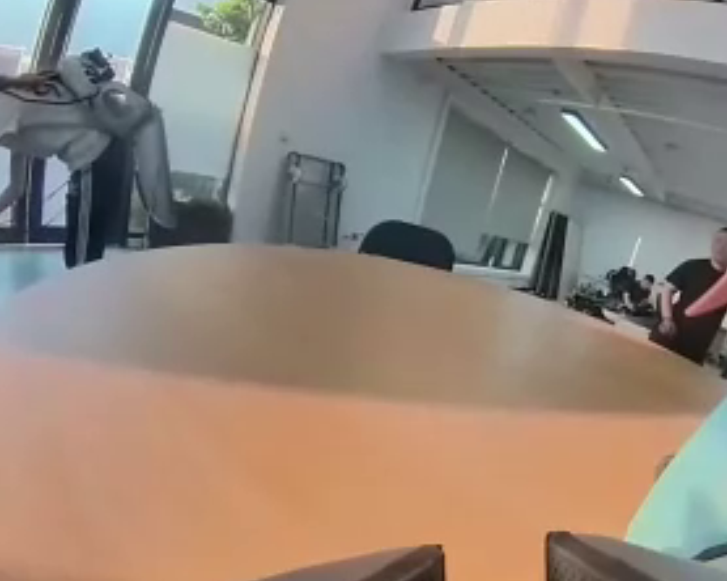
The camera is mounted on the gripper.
Taking depth into account, what's the distance between point x=506, y=6 and point x=427, y=174? 2.24 m
Point x=197, y=304 and point x=608, y=142: distance? 5.55 m
Which one is less deep in the scene, point x=186, y=425 or point x=506, y=6? Point x=186, y=425
So which is further, point x=302, y=158 or point x=197, y=304? Point x=302, y=158
Point x=186, y=425 and point x=302, y=158: distance? 3.92 m
Is it more than 2 m from the camera to point x=427, y=174? Yes
Could you estimate how far point x=608, y=142 is from the camera? 4.44 m
